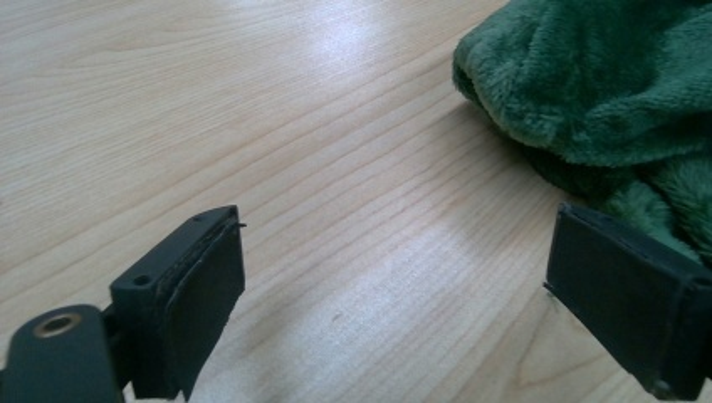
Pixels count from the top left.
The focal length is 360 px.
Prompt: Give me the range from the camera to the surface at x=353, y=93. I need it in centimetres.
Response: 17.3 centimetres

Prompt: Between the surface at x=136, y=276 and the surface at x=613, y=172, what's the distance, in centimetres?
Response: 15.0 centimetres

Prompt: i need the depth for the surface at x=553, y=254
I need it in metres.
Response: 0.095 metres

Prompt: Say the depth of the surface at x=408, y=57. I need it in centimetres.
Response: 18.8 centimetres

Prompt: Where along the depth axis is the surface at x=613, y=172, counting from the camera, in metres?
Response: 0.130 metres

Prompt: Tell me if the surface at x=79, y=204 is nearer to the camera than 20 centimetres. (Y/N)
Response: Y

